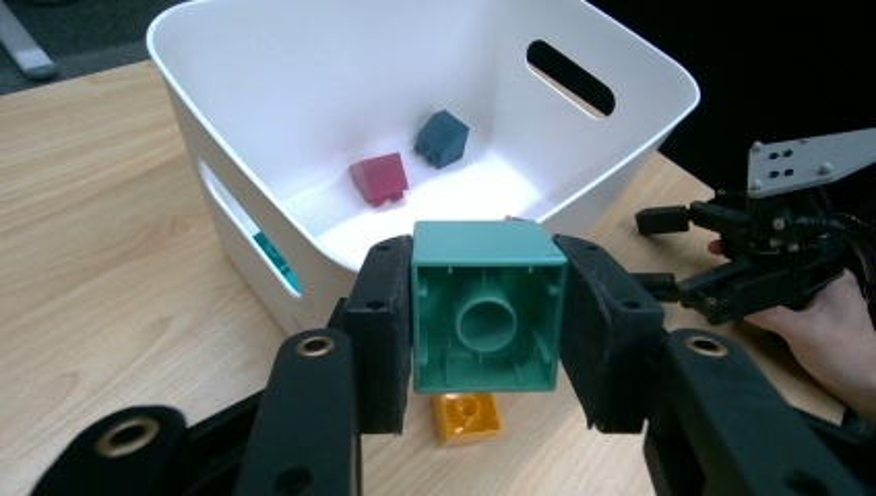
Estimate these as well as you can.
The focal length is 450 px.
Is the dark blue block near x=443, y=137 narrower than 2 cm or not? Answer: No
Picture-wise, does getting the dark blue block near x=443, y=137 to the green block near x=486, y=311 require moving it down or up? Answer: Down
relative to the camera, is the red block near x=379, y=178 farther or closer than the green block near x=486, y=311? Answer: Farther
